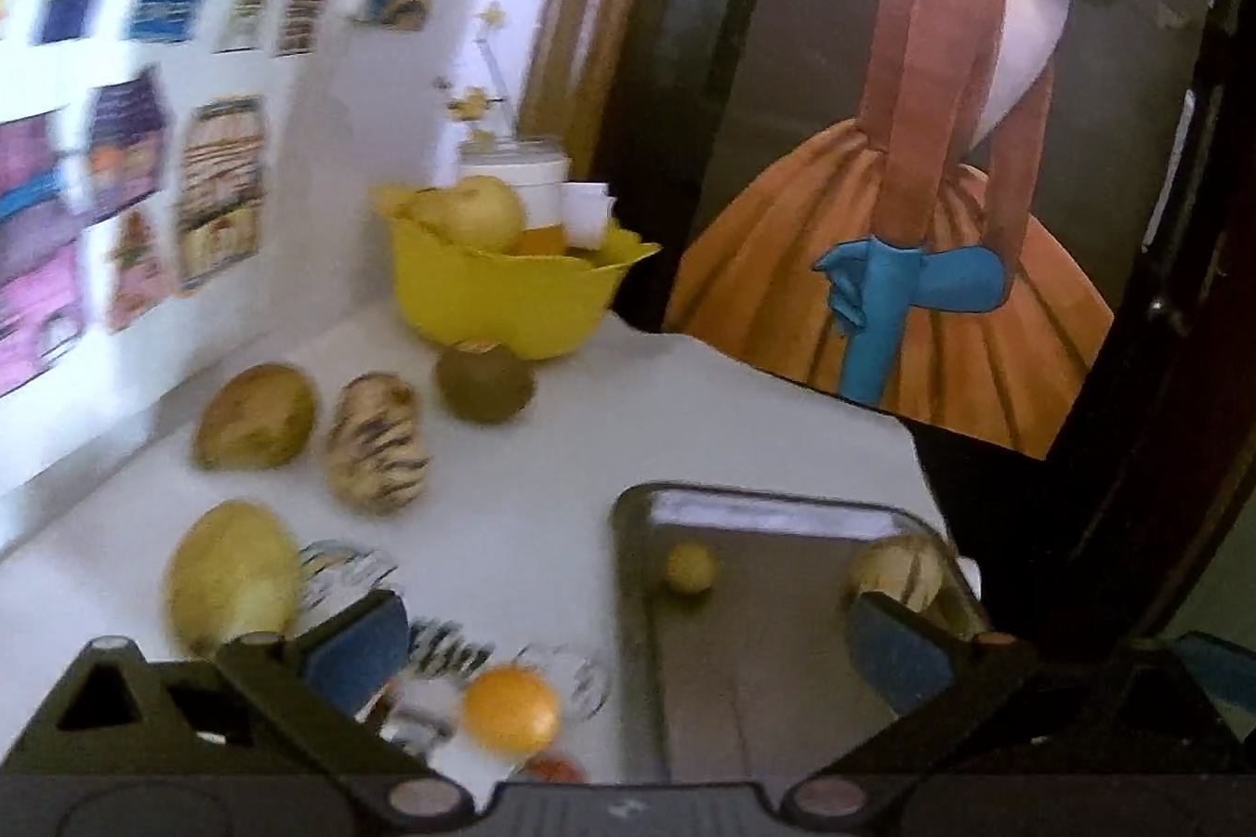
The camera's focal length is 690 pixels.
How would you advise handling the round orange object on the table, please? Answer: Please grip it gently around its sides so that it doesn't roll away or get squashed.
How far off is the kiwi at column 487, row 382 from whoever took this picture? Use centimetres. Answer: roughly 40.9 cm
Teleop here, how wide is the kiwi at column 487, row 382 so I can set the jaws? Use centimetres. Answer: roughly 6.2 cm
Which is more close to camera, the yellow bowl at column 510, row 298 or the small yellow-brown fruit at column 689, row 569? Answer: the small yellow-brown fruit
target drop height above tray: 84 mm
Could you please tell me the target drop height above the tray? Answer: The target drop height above the tray is 84 mm.
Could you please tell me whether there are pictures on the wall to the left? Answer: Yes, there are.
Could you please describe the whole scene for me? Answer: A black gripper with blue pads reaches over a white table scattered with fruit-like objects, a metal tray and a bowl holding several items. Colourful pictures hang on the white wall to the left. Behind the table is a picture of a figure in an orange skirt and blue gloves.
